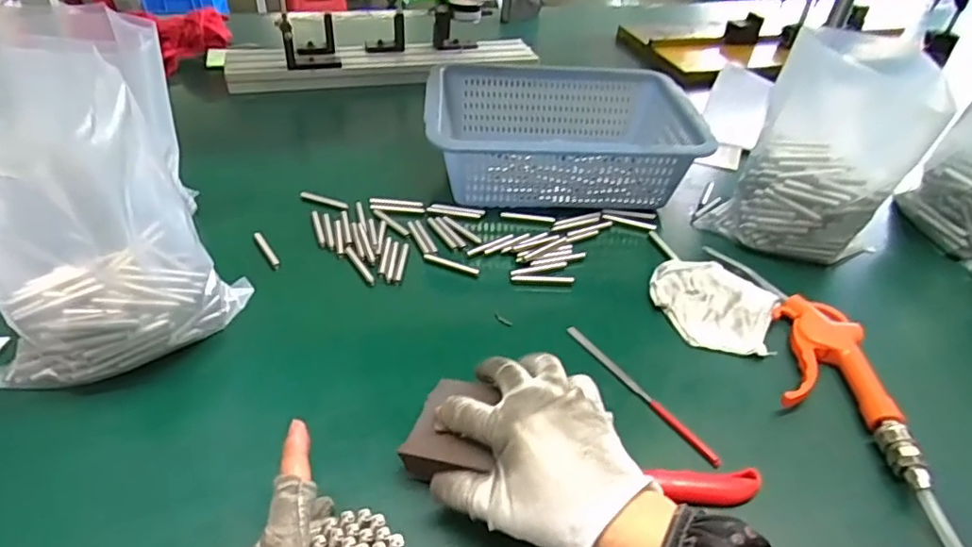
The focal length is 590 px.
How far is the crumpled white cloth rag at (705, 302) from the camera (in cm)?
53.5
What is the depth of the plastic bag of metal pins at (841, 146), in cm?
56.5
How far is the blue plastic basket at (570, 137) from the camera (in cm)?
69.9
